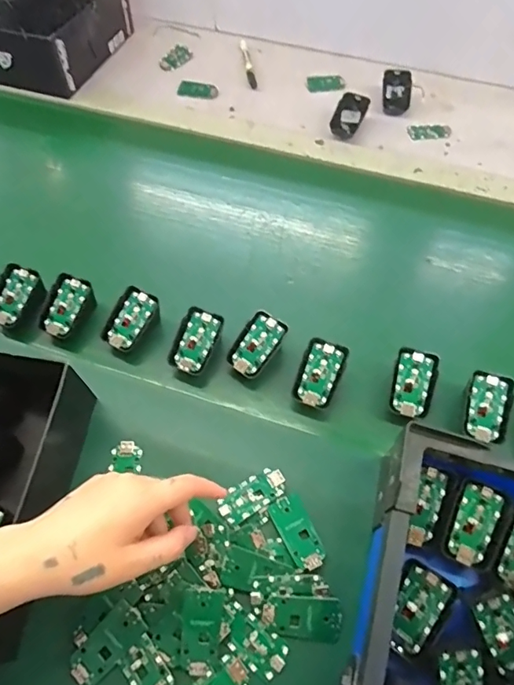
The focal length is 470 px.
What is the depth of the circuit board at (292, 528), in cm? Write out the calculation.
Endpoints: (278, 498), (317, 568)
True size ≈ 7.1 cm
Size in pixels = sqrt((317 - 278)^2 + (568 - 498)^2) = 80 px
Depth = focal length * true size / size in pixels = 470 * 7.1 / 80 = 41.7 cm
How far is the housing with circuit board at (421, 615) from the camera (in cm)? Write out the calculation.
Endpoints: (435, 573), (391, 649)
True size ≈ 6.8 cm
Size in pixels = sqrt((435 - 391)^2 + (649 - 573)^2) = 88 px
Depth = focal length * true size / size in pixels = 470 * 6.8 / 88 = 36.3 cm
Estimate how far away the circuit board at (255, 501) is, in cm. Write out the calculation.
Endpoints: (219, 516), (284, 476)
True size ≈ 7.0 cm
Size in pixels = sqrt((284 - 219)^2 + (516 - 476)^2) = 76 px
Depth = focal length * true size / size in pixels = 470 * 7.0 / 76 = 43.3 cm
